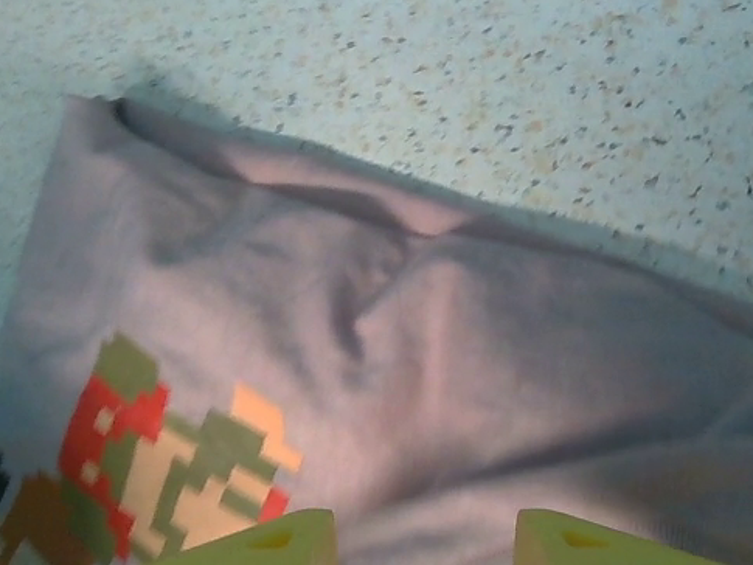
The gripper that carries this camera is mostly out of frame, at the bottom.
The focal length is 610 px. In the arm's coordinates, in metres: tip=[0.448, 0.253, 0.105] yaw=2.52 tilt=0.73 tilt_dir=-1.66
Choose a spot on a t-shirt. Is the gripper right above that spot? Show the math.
T-shirt: at (537, 354)
Spot straight below the gripper: (522, 491)
Gap right in the picture ≈ 0.003 m
Gap up in the picture ≈ 0.033 m
Picture right, in the arm's axes = (cos(yaw), sin(yaw)) = (cos(2.52), sin(2.52)) = (-0.813, 0.582)
Picture up, in the arm's axes = (-sin(yaw), cos(yaw)) = (-0.582, -0.813)
Move = gap right * picture right + gap up * picture up = 0.003 * (-0.813, 0.582) + 0.033 * (-0.582, -0.813) = (-0.022, -0.025) m
Goal = tip + move = (0.448, 0.253) + (-0.022, -0.025) = (0.426, 0.228) m
Length of the move = sqrt((-0.022)^2 + (-0.025)^2) = 0.033 m
Lined up (within 0.02 m)? 0.033 >= 0.02, so no
